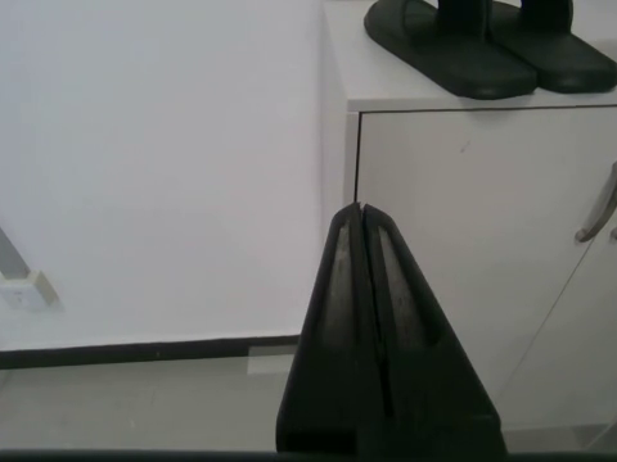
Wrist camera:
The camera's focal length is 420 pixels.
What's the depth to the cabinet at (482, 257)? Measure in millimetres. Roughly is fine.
392 mm

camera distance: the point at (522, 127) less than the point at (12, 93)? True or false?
True

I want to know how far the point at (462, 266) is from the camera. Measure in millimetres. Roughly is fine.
398 mm

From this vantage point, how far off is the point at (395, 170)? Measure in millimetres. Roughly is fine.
317 mm

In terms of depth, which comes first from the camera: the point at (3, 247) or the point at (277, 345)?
The point at (3, 247)

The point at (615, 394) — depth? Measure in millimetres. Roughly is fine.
624 mm

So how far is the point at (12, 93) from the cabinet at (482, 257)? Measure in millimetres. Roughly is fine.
599 mm

